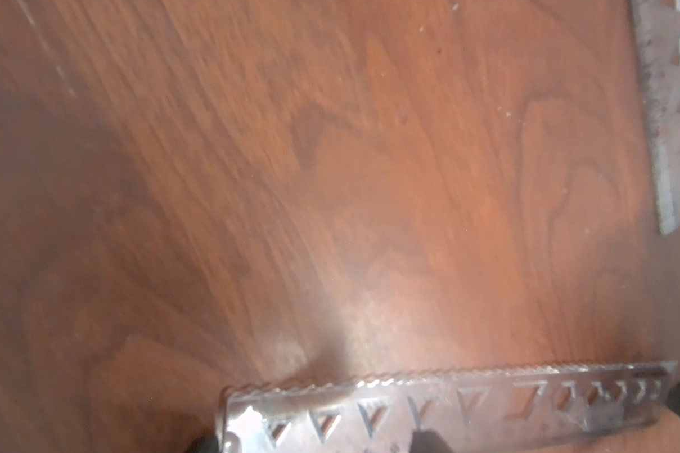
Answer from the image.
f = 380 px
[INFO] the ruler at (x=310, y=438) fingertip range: 1.4 cm.
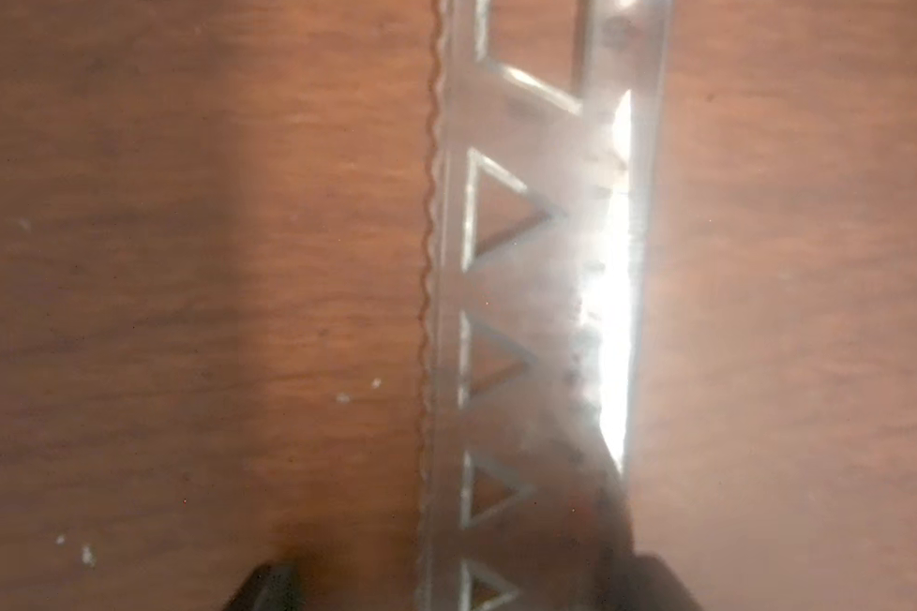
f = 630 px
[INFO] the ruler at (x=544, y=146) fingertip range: 6.1 cm.
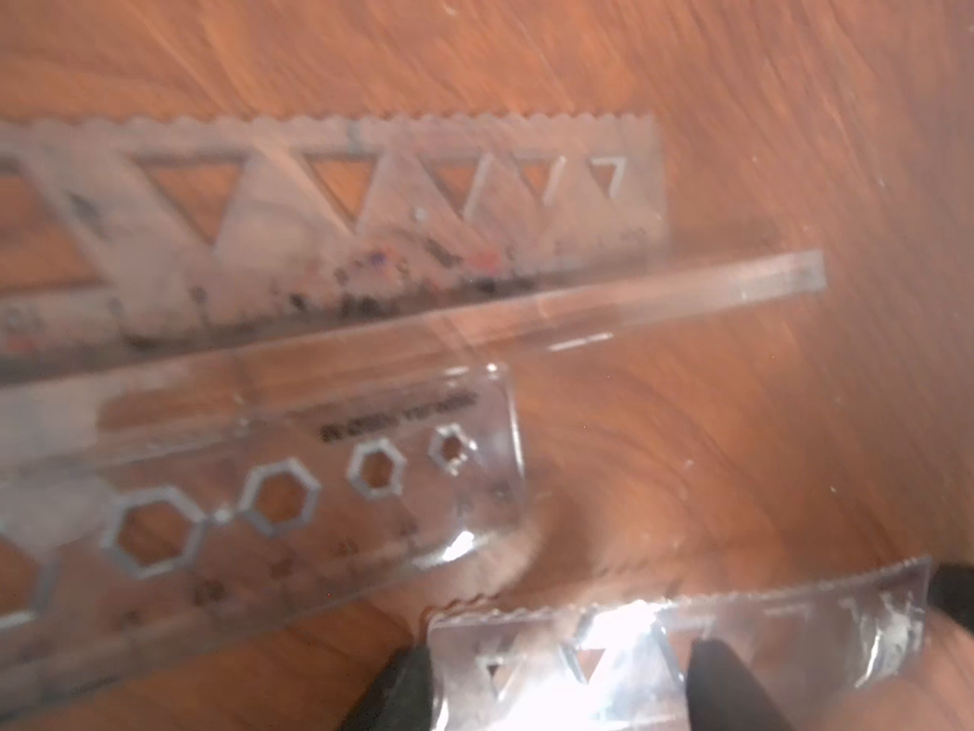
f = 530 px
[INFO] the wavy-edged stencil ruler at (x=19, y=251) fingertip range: 9.8 cm.
